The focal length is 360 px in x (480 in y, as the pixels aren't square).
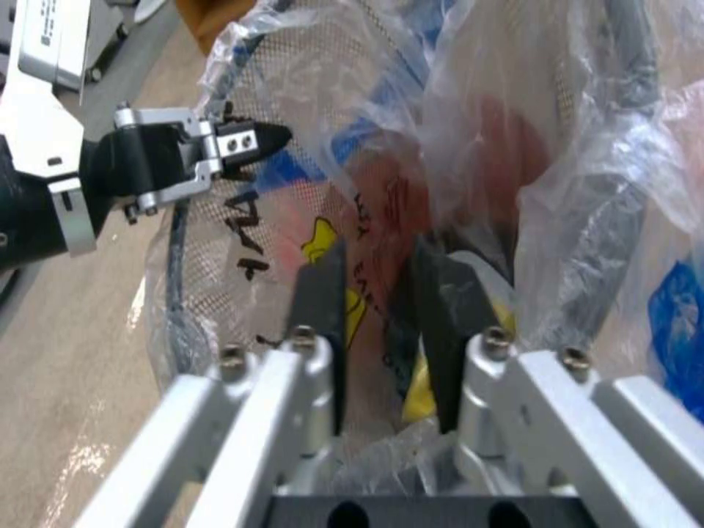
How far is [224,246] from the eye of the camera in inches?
9.07

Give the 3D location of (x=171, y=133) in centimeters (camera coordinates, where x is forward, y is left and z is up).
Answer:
(19.1, 9.8, 5.3)

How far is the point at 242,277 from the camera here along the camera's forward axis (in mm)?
238

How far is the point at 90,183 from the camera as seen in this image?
0.179 metres

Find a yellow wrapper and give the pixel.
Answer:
(419,382)

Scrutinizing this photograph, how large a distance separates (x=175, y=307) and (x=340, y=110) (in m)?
0.153

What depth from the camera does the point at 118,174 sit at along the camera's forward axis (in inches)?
6.95

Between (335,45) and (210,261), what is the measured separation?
0.136 metres

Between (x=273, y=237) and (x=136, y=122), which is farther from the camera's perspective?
(x=273, y=237)

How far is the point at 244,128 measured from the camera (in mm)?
224

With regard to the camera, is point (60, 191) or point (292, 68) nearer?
point (60, 191)

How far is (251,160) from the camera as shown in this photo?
229mm

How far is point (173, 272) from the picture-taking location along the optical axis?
0.203 metres

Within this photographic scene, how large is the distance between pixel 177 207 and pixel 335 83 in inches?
4.92

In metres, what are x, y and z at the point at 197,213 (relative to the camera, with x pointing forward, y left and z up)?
(0.216, 0.095, 0.024)

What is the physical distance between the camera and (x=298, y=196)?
0.270 meters

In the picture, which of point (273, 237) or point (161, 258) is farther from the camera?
point (273, 237)

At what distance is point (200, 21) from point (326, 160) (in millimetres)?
1248
